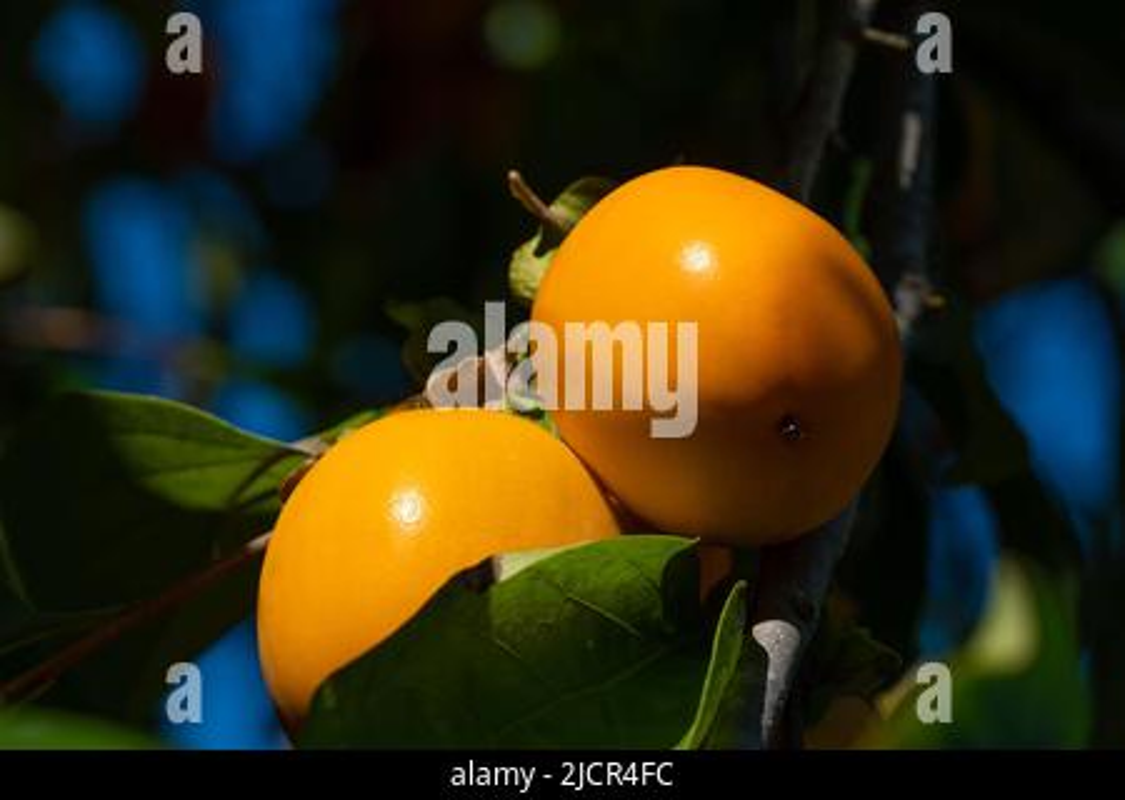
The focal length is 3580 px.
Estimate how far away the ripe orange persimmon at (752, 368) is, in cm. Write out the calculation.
Edges: (717, 169), (717, 542)
Physical size ≈ 6.3 cm
Apparent size = 542 - 169 = 373 px
Depth = focal length · physical size / apparent size = 3580 · 6.3 / 373 = 60.5 cm
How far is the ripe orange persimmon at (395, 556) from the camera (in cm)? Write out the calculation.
Edges: (261, 674), (594, 479)
Physical size ≈ 6.5 cm
Apparent size = √((594 - 261)² + (674 - 479)²) = 386 px
Depth = focal length · physical size / apparent size = 3580 · 6.5 / 386 = 60.3 cm
